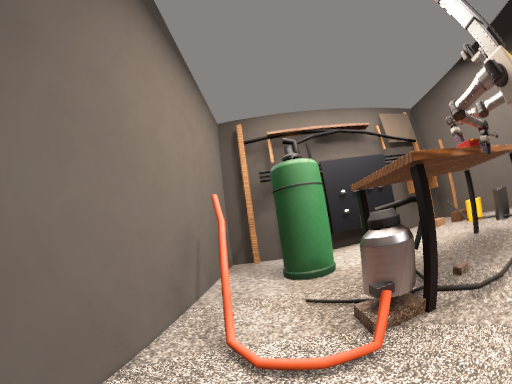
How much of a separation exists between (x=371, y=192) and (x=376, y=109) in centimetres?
212.7

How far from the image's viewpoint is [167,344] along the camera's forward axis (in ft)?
2.636

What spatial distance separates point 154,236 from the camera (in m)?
1.174

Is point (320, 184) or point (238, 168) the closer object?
point (320, 184)

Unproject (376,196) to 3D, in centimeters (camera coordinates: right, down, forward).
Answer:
(214.7, 8.0, 308.2)

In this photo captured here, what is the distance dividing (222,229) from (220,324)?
677mm

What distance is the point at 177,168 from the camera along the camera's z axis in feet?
5.645

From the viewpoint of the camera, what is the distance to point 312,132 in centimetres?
349.1

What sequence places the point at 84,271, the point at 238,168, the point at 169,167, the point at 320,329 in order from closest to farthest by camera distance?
1. the point at 84,271
2. the point at 320,329
3. the point at 169,167
4. the point at 238,168

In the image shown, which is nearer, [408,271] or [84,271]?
[84,271]

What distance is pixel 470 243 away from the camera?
44.13 inches

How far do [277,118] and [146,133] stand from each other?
3.051 metres

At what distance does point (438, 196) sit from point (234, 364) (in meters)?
5.109

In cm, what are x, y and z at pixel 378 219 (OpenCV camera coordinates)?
(58.3, 13.1, 81.3)

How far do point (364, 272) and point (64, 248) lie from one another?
1324 millimetres

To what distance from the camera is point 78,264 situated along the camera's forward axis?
0.525 meters

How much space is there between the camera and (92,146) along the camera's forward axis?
0.696m

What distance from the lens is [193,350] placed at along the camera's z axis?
0.765m

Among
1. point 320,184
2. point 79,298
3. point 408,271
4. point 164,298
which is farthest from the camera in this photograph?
point 320,184

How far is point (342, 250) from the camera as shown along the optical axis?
302.2cm

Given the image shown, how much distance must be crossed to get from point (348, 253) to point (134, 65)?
334.7cm

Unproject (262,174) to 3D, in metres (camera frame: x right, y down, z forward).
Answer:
(0.119, -0.321, 3.628)

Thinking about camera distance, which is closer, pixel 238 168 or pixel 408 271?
pixel 408 271
